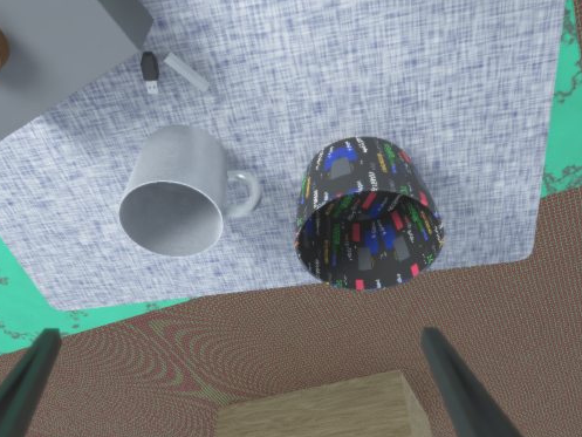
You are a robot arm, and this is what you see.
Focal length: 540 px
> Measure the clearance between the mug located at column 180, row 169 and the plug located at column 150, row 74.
Approximately 3.4 cm.
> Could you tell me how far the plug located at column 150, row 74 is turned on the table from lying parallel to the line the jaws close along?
Approximately 87°.
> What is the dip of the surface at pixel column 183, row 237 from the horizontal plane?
Approximately 88°.
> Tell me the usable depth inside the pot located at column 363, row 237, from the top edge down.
Approximately 7.3 cm.
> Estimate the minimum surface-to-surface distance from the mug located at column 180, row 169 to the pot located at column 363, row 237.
Approximately 2.9 cm.
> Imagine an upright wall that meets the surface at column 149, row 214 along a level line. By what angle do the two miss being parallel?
Approximately 2°.
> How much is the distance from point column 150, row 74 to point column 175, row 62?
Approximately 2.0 cm.
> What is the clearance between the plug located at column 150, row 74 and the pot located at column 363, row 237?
Approximately 13.4 cm.
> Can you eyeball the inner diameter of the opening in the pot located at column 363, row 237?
Approximately 10.6 cm.
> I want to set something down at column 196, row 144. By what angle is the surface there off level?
Approximately 88°.
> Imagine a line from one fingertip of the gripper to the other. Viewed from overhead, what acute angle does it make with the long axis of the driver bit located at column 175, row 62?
Approximately 42°.
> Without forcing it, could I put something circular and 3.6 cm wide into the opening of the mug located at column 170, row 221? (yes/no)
Yes.
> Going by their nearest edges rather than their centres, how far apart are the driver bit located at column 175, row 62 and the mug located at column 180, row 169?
Approximately 3.6 cm.
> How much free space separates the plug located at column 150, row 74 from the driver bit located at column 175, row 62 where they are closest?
Approximately 0.4 cm.
